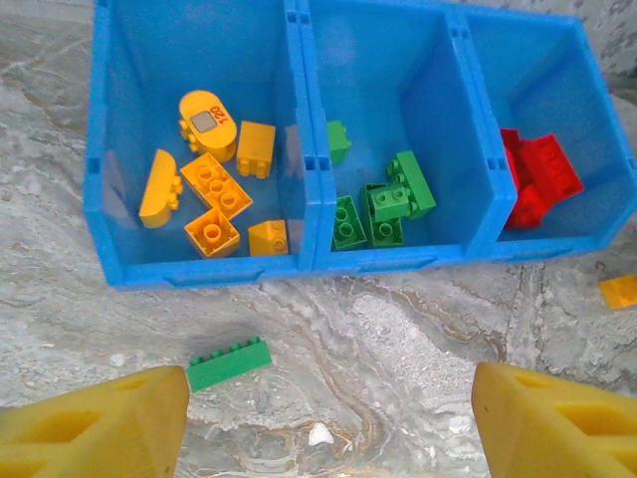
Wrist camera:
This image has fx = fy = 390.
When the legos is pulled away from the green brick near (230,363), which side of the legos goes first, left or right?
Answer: Right
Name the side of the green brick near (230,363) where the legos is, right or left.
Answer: Right
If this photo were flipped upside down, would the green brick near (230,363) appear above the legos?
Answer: Yes
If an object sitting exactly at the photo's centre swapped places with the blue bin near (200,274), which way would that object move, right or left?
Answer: Left
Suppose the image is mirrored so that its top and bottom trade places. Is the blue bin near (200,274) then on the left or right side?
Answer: Left
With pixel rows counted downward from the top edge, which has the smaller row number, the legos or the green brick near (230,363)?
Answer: The legos
